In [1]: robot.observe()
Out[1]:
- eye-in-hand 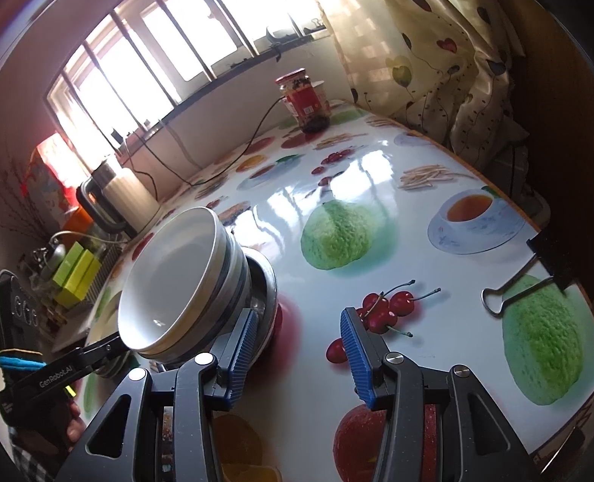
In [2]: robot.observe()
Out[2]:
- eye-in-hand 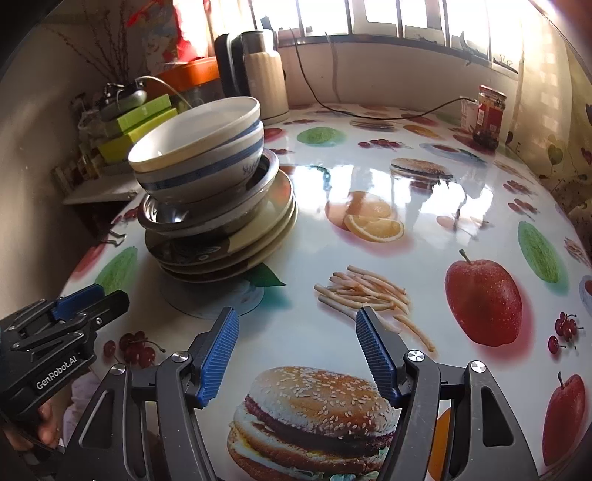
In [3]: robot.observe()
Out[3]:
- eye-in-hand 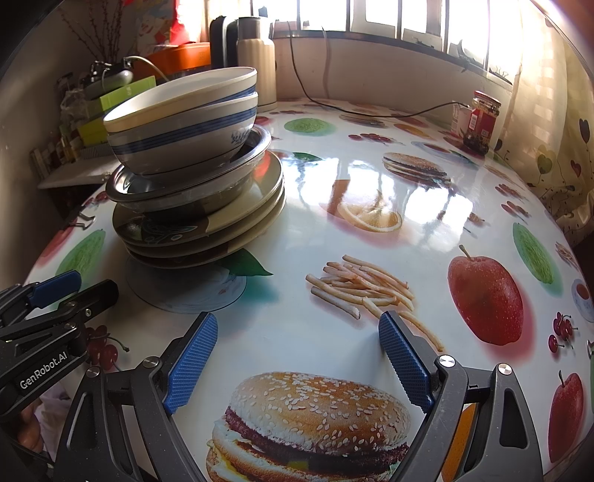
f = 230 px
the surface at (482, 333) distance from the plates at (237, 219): 174 mm
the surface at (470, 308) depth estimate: 118 mm
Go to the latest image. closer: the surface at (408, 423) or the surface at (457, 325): The surface at (408, 423)
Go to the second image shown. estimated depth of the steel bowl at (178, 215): 159 mm
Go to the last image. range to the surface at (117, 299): 126 mm
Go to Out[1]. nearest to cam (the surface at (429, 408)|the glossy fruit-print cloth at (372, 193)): The surface at (429, 408)
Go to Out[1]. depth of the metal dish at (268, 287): 151 mm
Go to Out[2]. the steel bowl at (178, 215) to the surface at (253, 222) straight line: 61 mm
